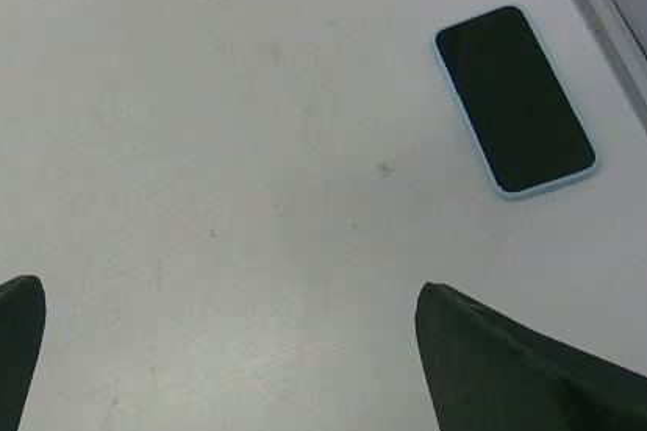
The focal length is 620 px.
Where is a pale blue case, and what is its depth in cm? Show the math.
Location: (514, 100)
Endpoints: (469, 122), (559, 82)
Span in pixels = √((559 − 469)² + (122 − 82)²) = 98 px
Real span ≈ 7.1 cm
Depth = focal length × real span / span in pixels = 620 × 7.1 / 98 = 44.9 cm
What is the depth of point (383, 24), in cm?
51.0
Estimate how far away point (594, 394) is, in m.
0.08
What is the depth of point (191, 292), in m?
0.48
